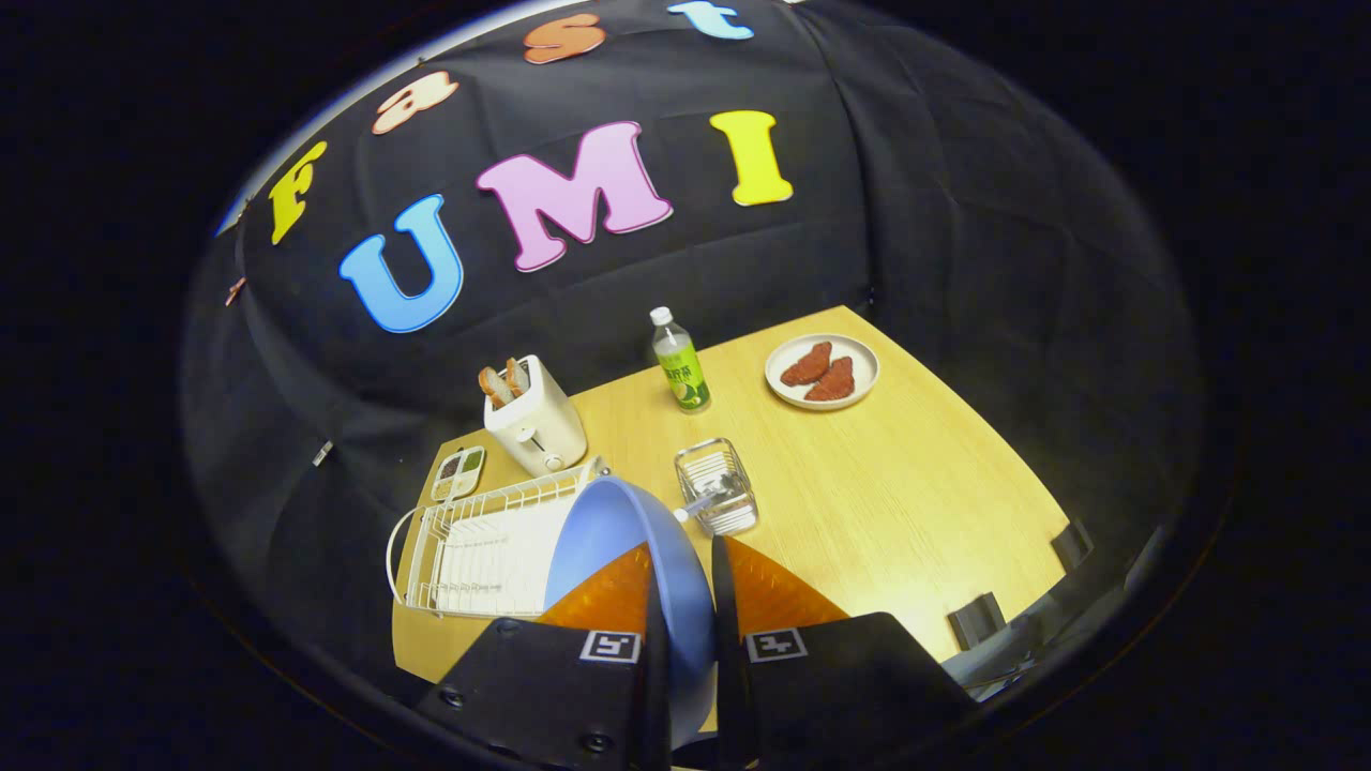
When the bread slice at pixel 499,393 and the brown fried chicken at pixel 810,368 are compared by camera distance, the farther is the brown fried chicken.
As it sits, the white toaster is 18 centimetres tall.
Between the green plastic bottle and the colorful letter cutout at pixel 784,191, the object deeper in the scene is the colorful letter cutout.
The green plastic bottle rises 21 centimetres from the tabletop.
